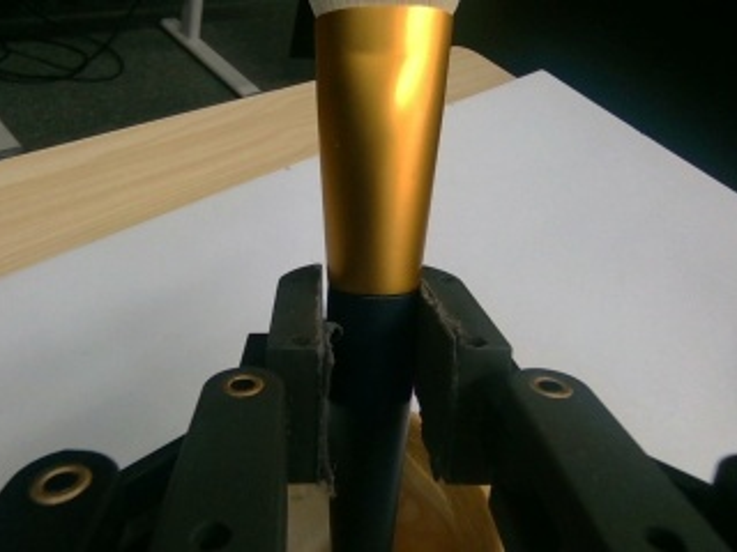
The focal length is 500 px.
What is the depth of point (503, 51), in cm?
63.7
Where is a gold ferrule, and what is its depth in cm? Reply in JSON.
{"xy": [381, 42], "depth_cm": 7.4}
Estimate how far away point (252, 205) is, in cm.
28.3
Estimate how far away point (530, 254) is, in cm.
32.7
